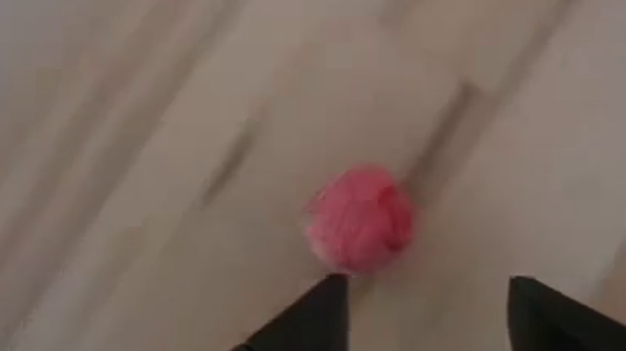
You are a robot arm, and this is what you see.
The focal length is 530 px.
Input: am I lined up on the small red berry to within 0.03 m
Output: Yes
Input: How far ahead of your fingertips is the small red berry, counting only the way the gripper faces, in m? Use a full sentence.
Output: In the pointing direction, the distance still to close between the jaws and the small red berry is 0.020 m.
